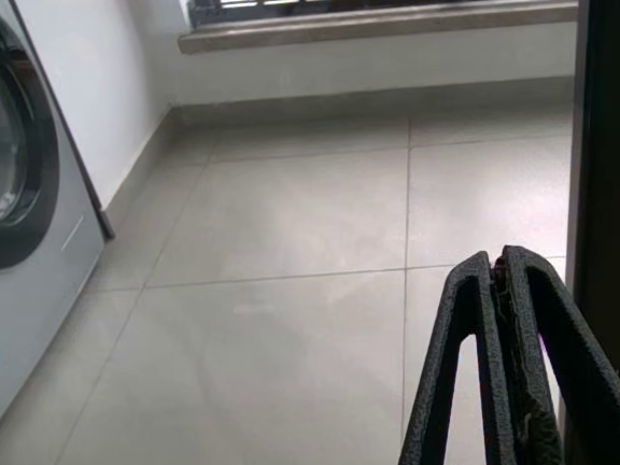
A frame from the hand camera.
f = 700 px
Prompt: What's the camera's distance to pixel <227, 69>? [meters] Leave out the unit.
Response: 2.294

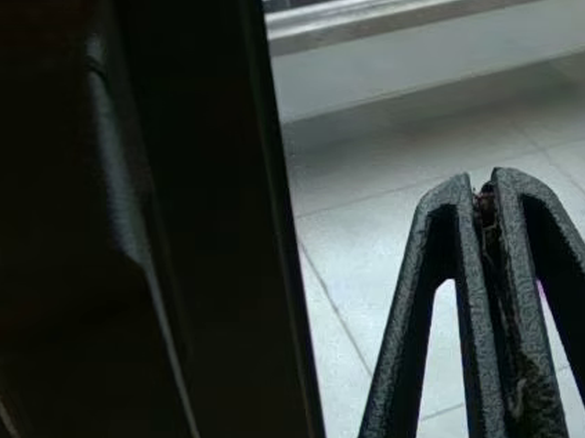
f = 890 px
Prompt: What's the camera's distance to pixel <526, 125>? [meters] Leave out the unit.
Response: 1.997

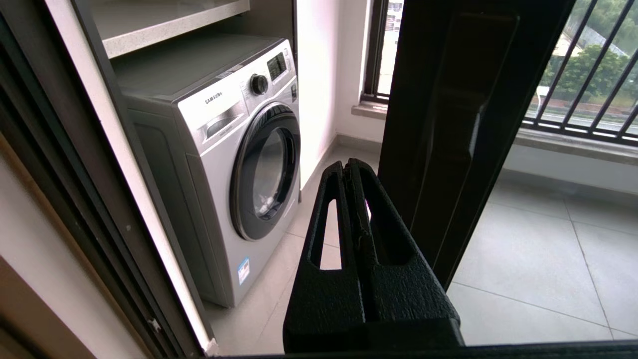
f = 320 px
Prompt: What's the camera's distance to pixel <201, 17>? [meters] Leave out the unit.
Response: 0.911

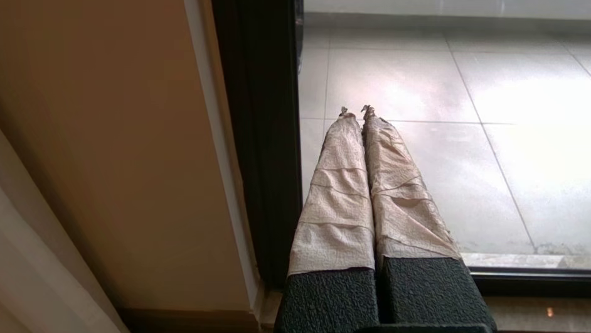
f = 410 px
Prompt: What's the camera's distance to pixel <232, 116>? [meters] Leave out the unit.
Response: 0.637

